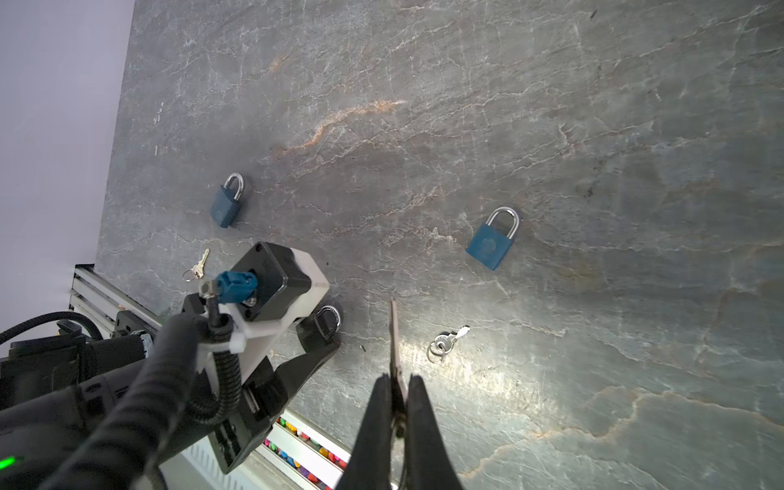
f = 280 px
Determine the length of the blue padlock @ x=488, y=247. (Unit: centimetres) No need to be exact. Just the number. 4
